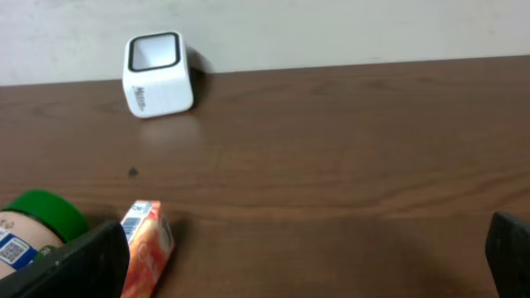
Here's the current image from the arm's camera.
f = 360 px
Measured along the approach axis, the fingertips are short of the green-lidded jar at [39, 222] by 5 inches.
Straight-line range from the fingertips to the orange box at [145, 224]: 8 inches.
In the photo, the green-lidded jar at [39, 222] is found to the left of the gripper.
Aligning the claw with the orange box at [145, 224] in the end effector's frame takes 4 inches to the left and 4 inches down.
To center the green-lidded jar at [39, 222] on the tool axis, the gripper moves 8 inches to the left and 4 inches down.
